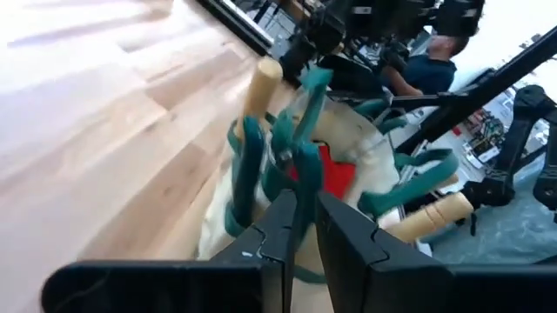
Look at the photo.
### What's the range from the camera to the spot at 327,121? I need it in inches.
12.2in.

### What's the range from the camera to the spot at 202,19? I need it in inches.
23.2in.

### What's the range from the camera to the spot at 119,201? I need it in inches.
9.4in.

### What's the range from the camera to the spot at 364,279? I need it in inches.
2.4in.

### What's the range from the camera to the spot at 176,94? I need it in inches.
14.9in.

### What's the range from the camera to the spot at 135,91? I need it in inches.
13.1in.

